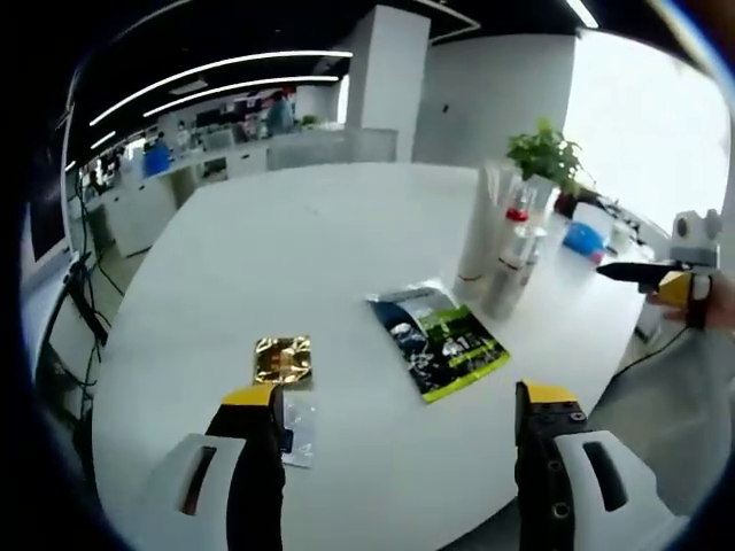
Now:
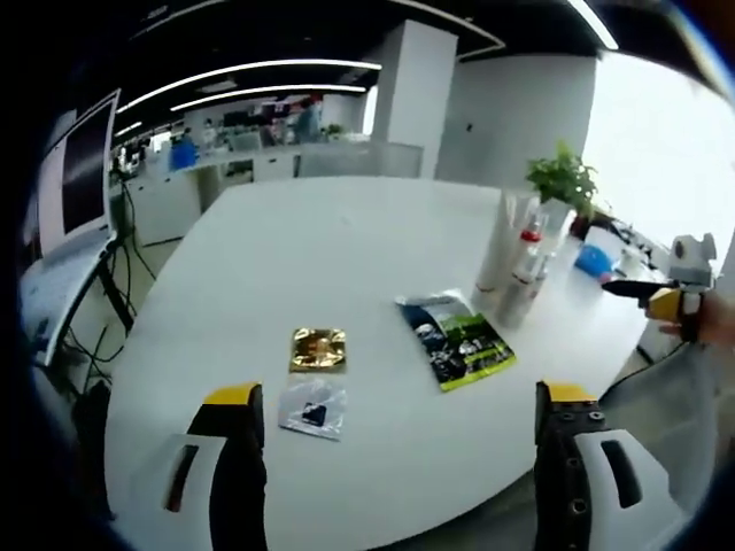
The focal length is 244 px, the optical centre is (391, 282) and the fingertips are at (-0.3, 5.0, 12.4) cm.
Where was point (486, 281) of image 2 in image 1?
[469, 269]
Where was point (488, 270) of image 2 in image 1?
[471, 256]
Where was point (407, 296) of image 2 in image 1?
[379, 292]
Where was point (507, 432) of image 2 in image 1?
[499, 443]
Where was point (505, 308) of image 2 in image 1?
[493, 297]
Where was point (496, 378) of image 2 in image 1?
[487, 381]
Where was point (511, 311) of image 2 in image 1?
[500, 301]
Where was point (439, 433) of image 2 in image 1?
[424, 452]
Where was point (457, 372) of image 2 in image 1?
[442, 378]
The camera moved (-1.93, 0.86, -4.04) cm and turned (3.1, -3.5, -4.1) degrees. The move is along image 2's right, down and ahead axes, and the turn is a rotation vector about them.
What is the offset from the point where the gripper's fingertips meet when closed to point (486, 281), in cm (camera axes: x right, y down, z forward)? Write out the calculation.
Same point in image 1: (469, 269)
Lens distortion: small
Corrected for the turn = (469, 269) rotated by (-3.1, 3.5, 4.1) degrees = (486, 288)
Shift in y = 288 - 281 = 7 px, too small to triangulate
Depth by eye ~ 33.7 cm
Right of the camera ~ 13.9 cm
Down from the camera ~ -0.1 cm
Offset = (right, down, depth) - fingertips = (13.9, -0.1, 33.7) - (-0.3, 5.0, 12.4) = (14.2, -5.1, 21.3) cm
Between the fingers? no
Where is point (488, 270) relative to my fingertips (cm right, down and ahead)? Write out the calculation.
Same point in image 1: (471, 256)
Lens distortion: small
Corrected for the turn = (471, 256) rotated by (-3.1, 3.5, 4.1) degrees = (489, 275)
Shift in y = 275 - 270 = 5 px, too small to triangulate
Depth by eye ~ 32.8 cm
Right of the camera ~ 13.9 cm
Down from the camera ~ -1.7 cm
Offset = (right, down, depth) - fingertips = (13.9, -1.7, 32.8) - (-0.3, 5.0, 12.4) = (14.2, -6.7, 20.4) cm
Between the fingers? no
